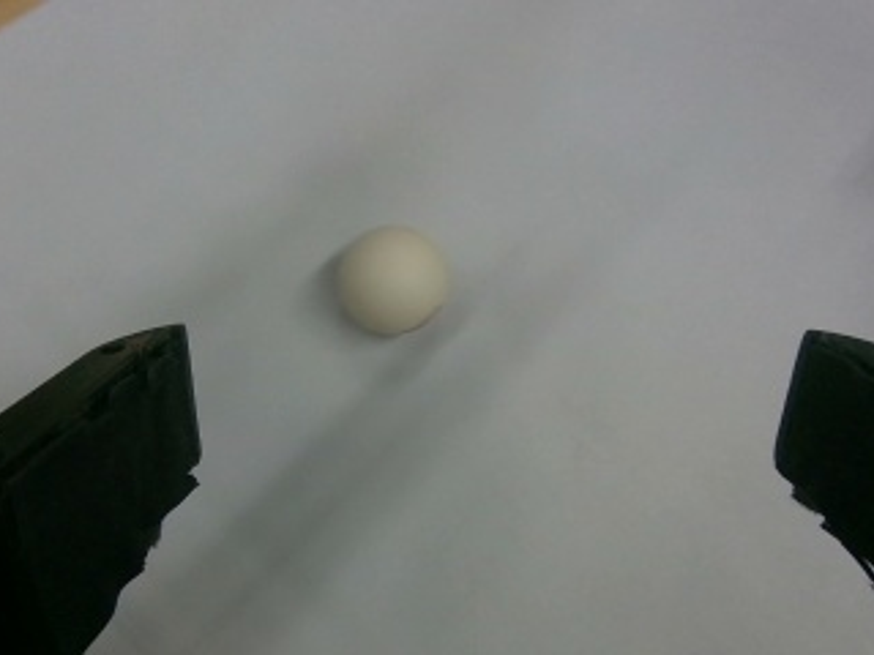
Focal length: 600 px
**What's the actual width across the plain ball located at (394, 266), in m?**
I'd estimate 0.039 m.

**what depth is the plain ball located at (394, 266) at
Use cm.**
Roughly 20.4 cm.

